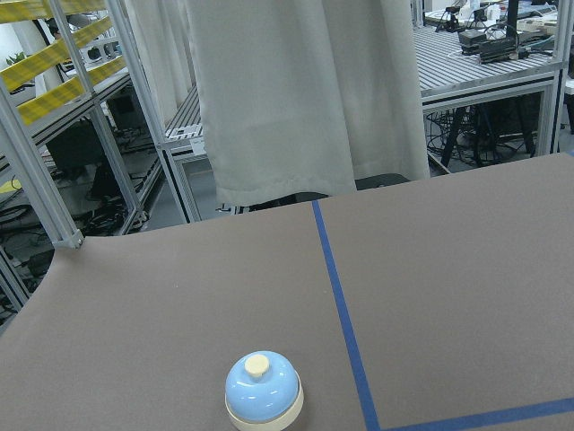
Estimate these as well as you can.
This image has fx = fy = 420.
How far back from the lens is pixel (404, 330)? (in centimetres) 39.6 cm.
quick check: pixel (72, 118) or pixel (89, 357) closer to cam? Pixel (89, 357).
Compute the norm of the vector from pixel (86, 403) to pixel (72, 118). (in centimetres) 188.1 cm.
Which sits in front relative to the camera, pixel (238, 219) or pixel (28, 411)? Pixel (28, 411).
